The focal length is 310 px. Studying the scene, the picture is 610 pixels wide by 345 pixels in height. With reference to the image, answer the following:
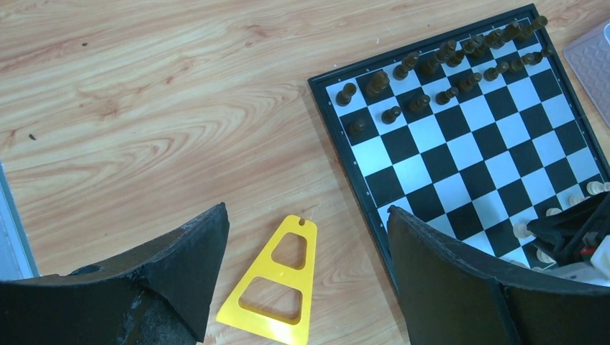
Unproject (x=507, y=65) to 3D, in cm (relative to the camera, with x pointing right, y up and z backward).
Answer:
(22.2, 12.4, -34.7)

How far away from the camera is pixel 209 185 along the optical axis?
1.088ft

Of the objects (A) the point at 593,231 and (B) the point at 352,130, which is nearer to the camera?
(A) the point at 593,231

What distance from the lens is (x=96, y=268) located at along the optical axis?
7.6 centimetres

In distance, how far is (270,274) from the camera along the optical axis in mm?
316

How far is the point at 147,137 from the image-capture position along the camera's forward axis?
32.7 centimetres

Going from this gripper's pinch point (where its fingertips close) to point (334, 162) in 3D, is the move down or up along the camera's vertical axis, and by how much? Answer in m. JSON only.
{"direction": "up", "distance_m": 0.033}

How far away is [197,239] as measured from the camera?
0.106 m

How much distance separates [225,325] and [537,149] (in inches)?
16.12

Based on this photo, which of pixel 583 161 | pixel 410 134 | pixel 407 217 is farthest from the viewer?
pixel 583 161

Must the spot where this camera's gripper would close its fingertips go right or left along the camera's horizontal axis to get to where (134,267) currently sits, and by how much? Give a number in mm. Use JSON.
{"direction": "left", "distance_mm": 41}

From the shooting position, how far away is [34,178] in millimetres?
307

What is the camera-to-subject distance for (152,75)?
0.335 metres

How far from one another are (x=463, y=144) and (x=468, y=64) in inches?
3.93

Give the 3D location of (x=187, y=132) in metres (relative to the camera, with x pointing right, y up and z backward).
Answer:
(-0.133, 0.046, -0.334)

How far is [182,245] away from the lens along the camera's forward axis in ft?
0.311

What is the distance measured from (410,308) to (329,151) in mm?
252

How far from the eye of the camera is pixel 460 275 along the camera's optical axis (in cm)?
7.9

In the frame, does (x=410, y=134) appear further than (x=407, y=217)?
Yes

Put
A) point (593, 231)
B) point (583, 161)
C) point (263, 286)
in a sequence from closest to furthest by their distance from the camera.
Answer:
point (593, 231)
point (263, 286)
point (583, 161)

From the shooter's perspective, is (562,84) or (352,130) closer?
(352,130)

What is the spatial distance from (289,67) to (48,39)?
10.00 inches

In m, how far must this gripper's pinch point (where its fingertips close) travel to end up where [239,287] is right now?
0.200

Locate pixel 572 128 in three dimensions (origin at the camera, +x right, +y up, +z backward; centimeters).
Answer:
(32.6, 5.9, -38.2)

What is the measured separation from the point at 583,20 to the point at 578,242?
0.387m

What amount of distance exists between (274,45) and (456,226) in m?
0.292

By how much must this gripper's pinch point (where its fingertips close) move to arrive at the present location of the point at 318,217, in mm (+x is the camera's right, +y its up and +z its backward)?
(10, -29, -195)
